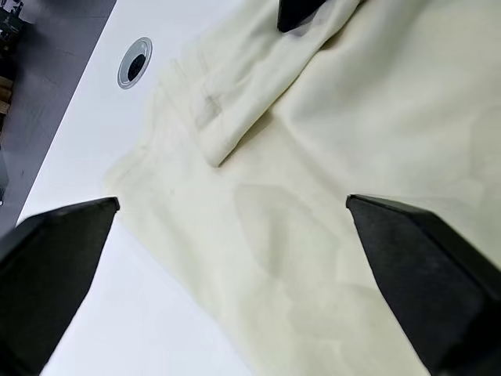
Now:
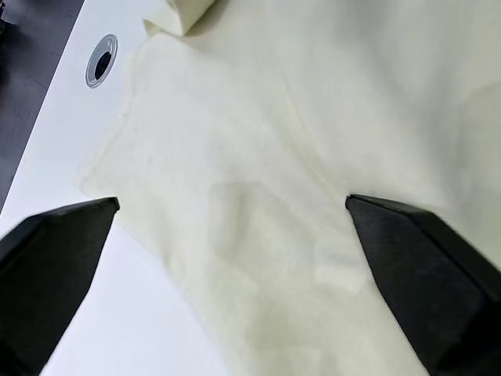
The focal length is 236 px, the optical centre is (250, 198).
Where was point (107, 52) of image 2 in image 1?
[141, 55]
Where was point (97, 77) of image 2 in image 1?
[130, 79]
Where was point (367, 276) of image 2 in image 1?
hidden
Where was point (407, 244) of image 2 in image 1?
on the gripper
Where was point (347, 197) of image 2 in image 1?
on the gripper
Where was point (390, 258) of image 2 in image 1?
on the gripper
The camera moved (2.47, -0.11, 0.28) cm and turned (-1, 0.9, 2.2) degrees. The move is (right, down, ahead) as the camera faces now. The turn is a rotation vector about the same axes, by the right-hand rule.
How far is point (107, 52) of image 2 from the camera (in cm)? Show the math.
Match in image 1: (141, 55)
Lens distortion: small
Without the rotation = (141, 55) rotated by (1, -0.9, -2.2) degrees = (130, 53)
Disparity in x = 130 - 107 = 23 px
Pixels from centre = 130 - 250 = -120 px
Depth = (focal length × move right - pixels from centre × move ahead) / disparity = (236 × 2.47 - (-120) × 0.28) / 23 = (582.92 - (-33.6)) / 23 = 616.52 / 23 = 26.8 cm
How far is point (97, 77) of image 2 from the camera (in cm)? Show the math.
Match in image 1: (130, 79)
Lens distortion: small
Without the rotation = (130, 79) rotated by (1, -0.9, -2.2) degrees = (120, 78)
Disparity in x = 120 - 97 = 23 px
Pixels from centre = 120 - 250 = -130 px
Depth = (focal length × move right - pixels from centre × move ahead) / disparity = (236 × 2.47 - (-130) × 0.28) / 23 = (582.92 - (-36.4)) / 23 = 619.32 / 23 = 26.9 cm
